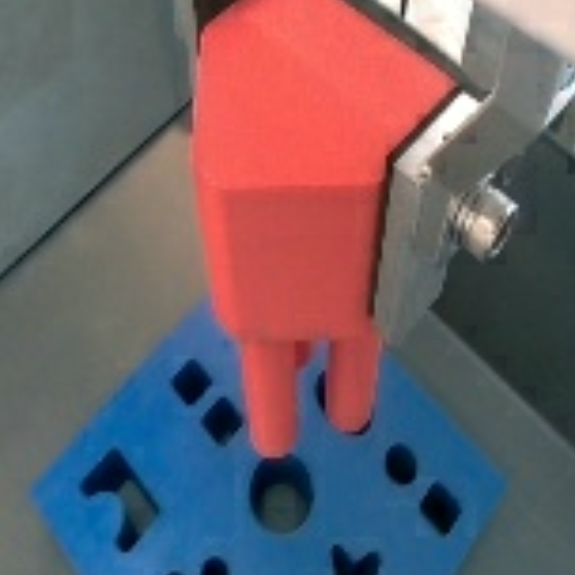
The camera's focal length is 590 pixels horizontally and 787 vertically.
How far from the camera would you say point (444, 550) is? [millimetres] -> Approximately 374 millimetres.
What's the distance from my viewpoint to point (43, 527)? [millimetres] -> I'd say 425 millimetres.
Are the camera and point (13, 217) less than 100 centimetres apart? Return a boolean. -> true
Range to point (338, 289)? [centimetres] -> About 12.7 centimetres.
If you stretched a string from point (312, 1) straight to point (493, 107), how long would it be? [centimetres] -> Straight line: 5.5 centimetres.
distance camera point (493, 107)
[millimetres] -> 100 millimetres, roughly.
